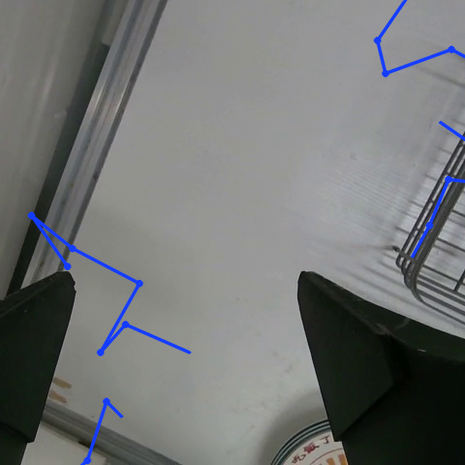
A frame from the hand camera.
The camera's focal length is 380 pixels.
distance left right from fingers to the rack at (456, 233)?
10.9in to the right
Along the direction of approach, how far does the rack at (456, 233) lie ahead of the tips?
6.5in
